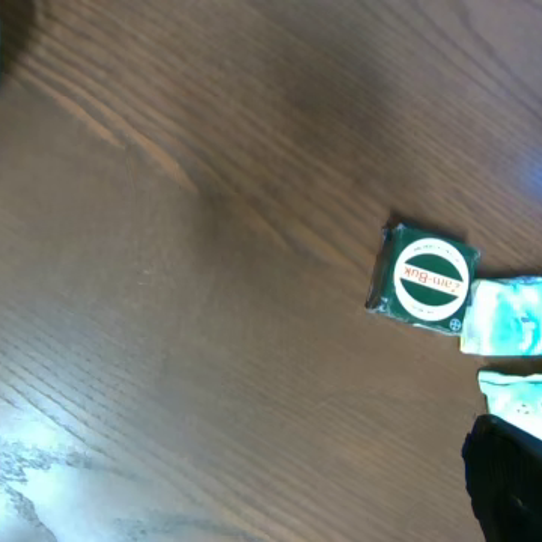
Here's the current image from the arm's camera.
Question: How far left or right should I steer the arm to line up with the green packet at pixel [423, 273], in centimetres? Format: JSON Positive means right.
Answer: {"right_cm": 13.4}

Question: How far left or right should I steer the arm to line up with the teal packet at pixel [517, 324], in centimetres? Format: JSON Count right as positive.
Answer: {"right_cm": 20.0}

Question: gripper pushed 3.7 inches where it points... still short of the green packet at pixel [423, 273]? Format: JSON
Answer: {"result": true}

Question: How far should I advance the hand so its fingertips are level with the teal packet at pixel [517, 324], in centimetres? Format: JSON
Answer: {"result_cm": 21.2}

